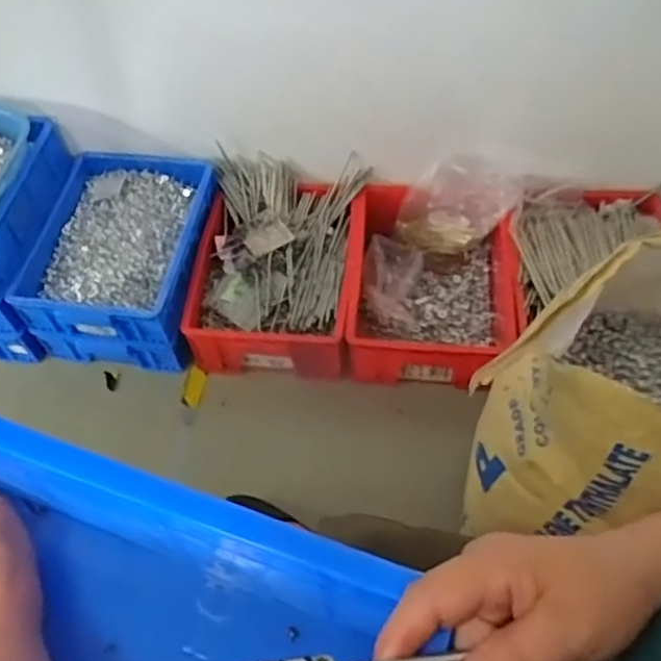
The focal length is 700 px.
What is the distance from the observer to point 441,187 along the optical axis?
1450 millimetres

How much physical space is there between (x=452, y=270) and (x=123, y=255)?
2.259 ft

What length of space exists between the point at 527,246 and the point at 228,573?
42.35 inches

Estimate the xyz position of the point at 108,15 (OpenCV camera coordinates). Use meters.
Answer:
(-0.424, -0.603, 1.318)

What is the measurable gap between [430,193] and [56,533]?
118.1 centimetres

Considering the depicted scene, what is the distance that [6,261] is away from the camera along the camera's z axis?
1348 millimetres

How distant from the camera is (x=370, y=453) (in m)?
1.38

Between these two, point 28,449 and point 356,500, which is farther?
point 356,500

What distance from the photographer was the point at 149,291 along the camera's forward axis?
1.34 meters

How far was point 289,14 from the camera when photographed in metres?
1.22

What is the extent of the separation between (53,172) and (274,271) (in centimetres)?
55.7

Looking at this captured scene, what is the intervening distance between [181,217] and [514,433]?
86.0 centimetres

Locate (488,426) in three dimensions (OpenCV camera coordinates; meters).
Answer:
(0.232, 0.140, 1.026)

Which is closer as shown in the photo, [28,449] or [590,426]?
[28,449]

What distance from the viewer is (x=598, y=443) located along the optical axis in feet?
2.47

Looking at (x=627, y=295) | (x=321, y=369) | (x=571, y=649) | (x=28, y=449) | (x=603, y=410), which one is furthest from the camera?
(x=321, y=369)

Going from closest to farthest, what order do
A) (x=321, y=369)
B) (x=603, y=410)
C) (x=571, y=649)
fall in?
1. (x=571, y=649)
2. (x=603, y=410)
3. (x=321, y=369)

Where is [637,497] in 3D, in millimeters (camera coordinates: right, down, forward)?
(346, 188, 794)

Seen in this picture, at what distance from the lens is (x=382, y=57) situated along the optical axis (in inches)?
51.22

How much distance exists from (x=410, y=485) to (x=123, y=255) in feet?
2.39

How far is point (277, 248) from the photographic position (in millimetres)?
1419

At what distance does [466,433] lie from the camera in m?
1.35

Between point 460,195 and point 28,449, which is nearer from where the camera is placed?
point 28,449
